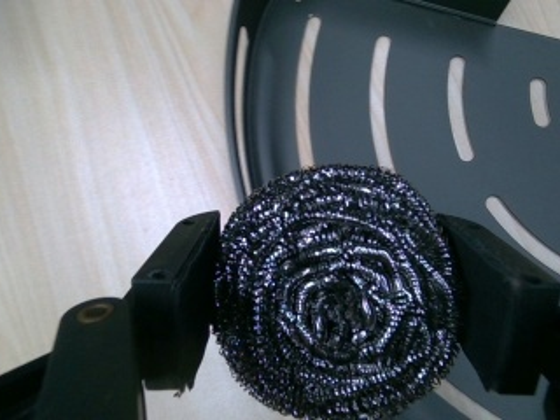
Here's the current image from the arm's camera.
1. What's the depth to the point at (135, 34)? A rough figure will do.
Roughly 0.23 meters.
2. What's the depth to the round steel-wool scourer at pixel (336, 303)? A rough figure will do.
Roughly 0.07 meters.
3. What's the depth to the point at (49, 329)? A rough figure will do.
Roughly 0.21 meters.
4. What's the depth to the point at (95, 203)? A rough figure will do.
Roughly 0.22 meters.
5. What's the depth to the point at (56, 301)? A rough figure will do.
Roughly 0.22 meters.
